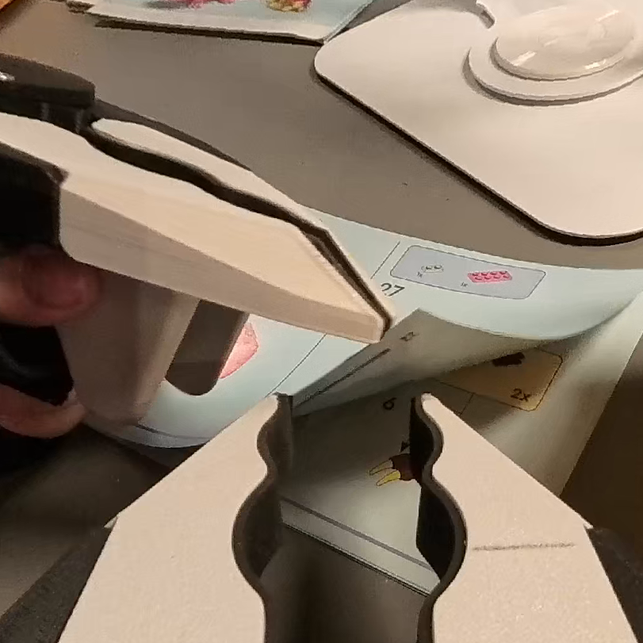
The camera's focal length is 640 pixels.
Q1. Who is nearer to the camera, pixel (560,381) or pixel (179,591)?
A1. pixel (179,591)

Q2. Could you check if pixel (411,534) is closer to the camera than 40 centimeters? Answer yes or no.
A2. yes

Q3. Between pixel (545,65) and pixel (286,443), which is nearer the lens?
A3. pixel (286,443)

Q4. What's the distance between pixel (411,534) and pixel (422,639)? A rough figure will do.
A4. 10 centimeters

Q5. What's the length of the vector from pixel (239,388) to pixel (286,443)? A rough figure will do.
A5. 10 centimeters

